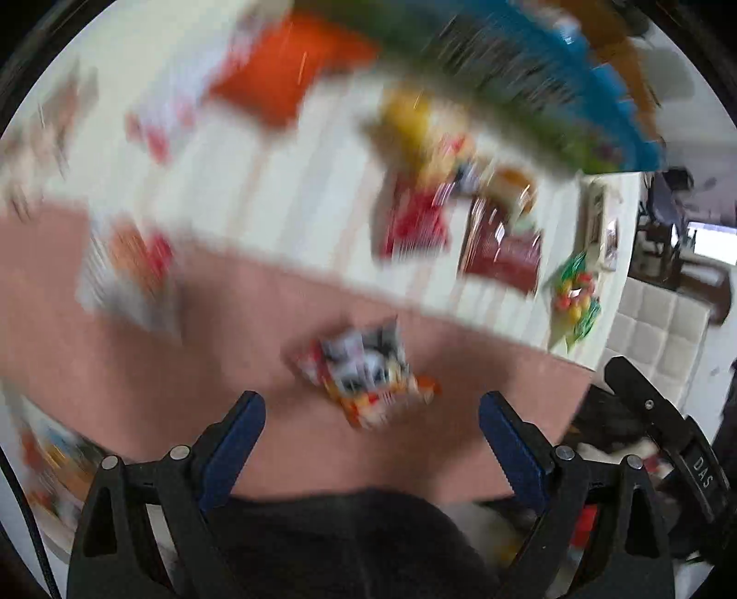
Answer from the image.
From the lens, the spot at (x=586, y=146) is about 14.9 centimetres away.
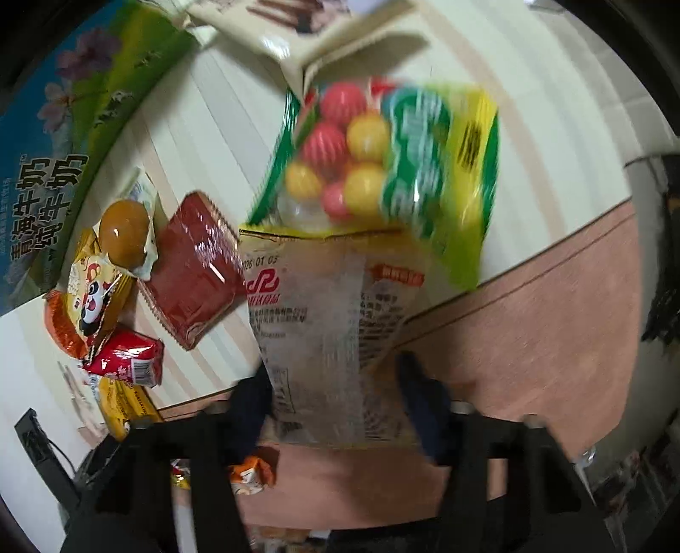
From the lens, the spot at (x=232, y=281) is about 11.4 centimetres away.
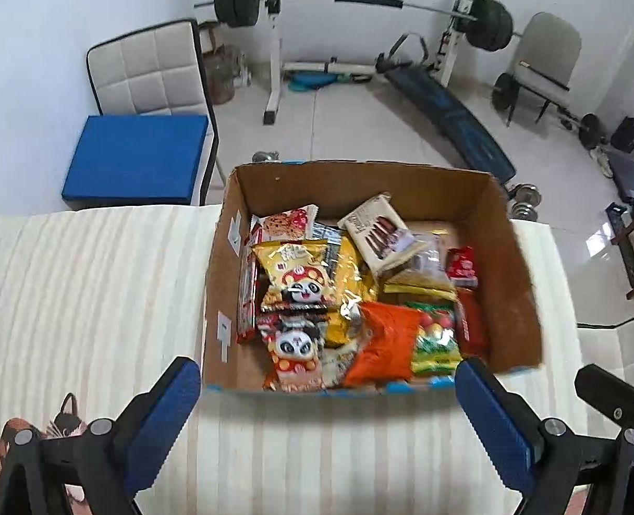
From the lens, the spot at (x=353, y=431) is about 33.3 centimetres away.
